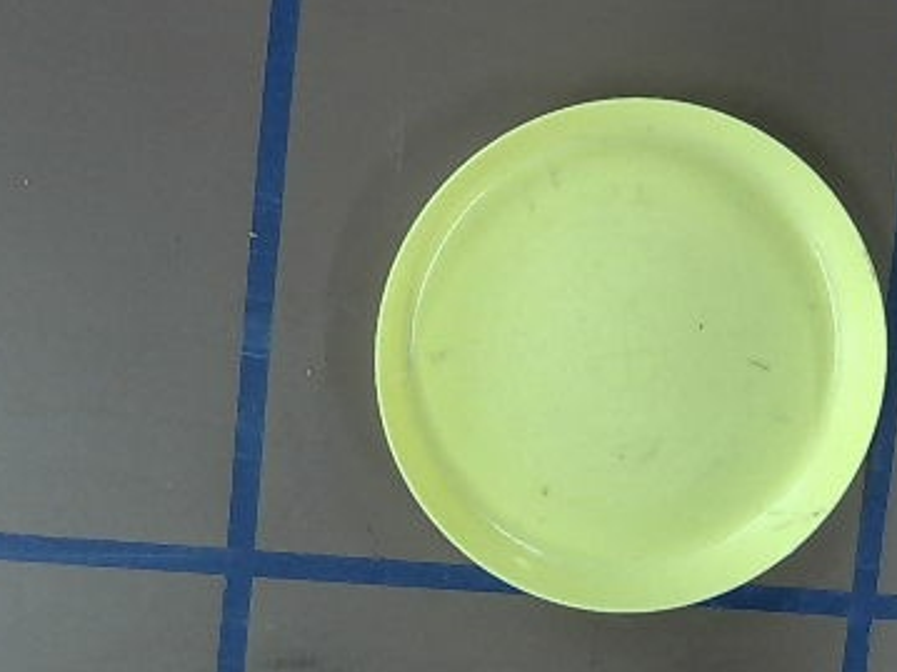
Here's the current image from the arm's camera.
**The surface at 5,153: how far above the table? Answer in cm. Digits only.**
0.0

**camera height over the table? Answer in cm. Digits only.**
42.1

